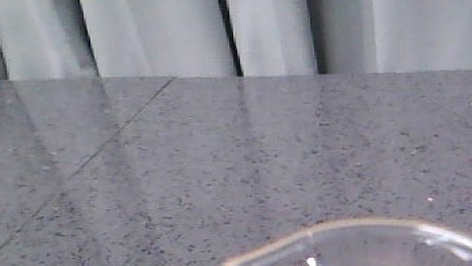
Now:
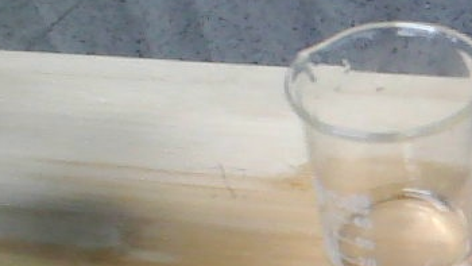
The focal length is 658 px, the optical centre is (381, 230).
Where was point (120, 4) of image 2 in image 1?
[55, 239]
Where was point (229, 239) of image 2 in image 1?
out of view
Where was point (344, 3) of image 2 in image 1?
[293, 227]
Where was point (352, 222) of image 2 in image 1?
out of view
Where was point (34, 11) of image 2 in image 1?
out of view
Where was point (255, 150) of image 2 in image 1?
out of view
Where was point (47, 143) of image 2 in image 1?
out of view
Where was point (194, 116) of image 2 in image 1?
out of view
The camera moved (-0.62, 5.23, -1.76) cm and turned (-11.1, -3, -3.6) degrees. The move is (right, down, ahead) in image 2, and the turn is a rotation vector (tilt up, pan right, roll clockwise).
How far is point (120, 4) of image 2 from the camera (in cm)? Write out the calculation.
Match in image 1: (55, 239)
Lens distortion: small
With the camera's turn undone = (55, 239) rotated by (11.1, 3, 3.6) degrees = (95, 92)
Shift in y = 92 − 4 = 88 px
Pixels from centre = 92 − 230 = -138 px
Depth = (focal length × move down − pixels from centre × move ahead) ÷ shift = (658 × 5.23 − (-138) × (-1.76)) ÷ 88 = (3441.34 − 242.88) ÷ 88 = 3198.46 ÷ 88 = 36.3 cm
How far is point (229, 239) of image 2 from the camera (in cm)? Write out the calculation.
Match in image 1: out of view, so can't triangulate
Depth ≈ 20.6 cm
